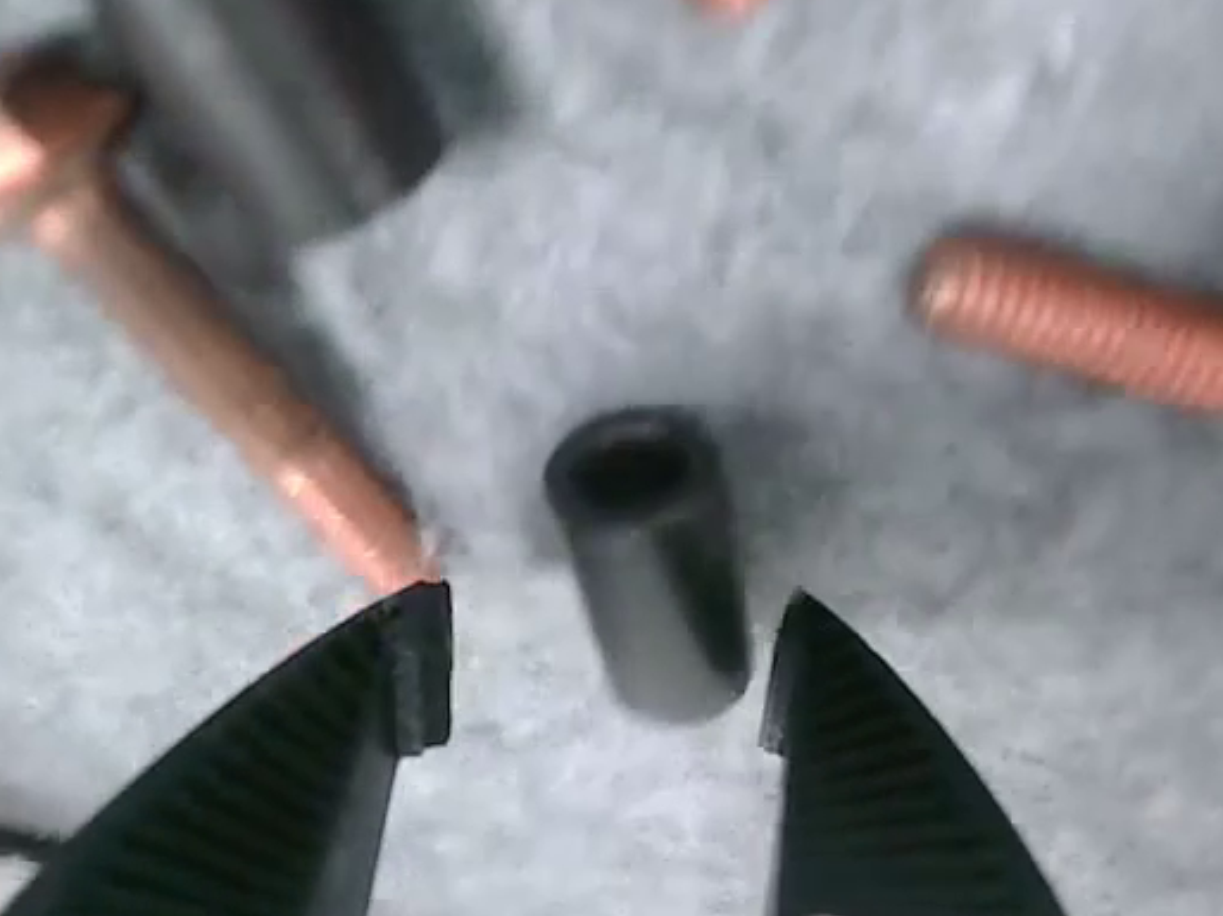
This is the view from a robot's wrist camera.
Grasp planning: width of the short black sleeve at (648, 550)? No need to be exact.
17 mm
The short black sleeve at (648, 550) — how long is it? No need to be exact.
37 mm
